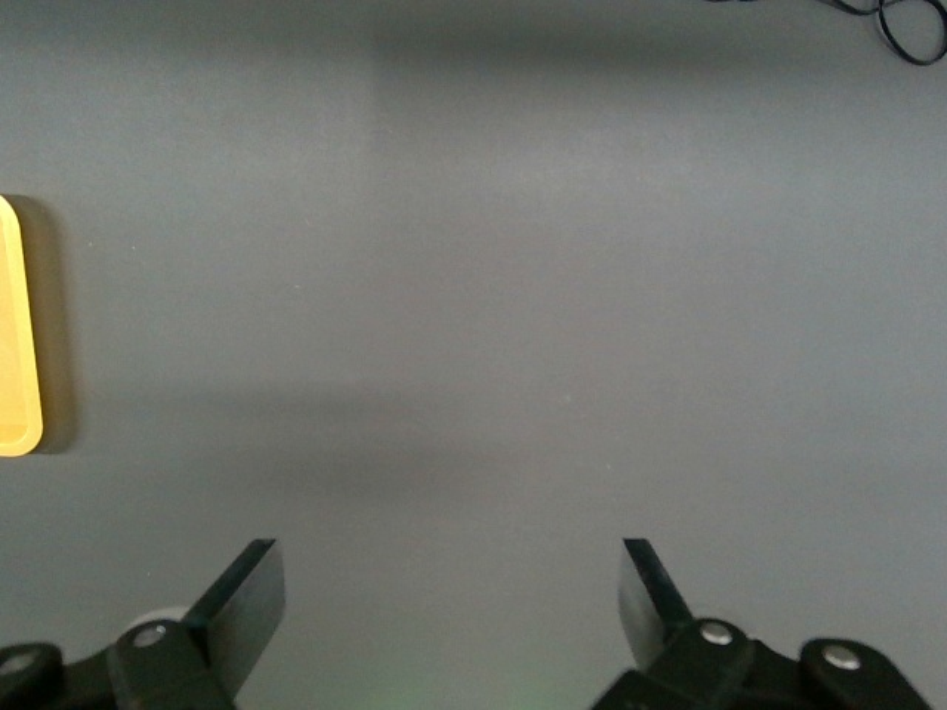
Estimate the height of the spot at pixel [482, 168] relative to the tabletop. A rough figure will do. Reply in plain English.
Its height is 0.00 m.
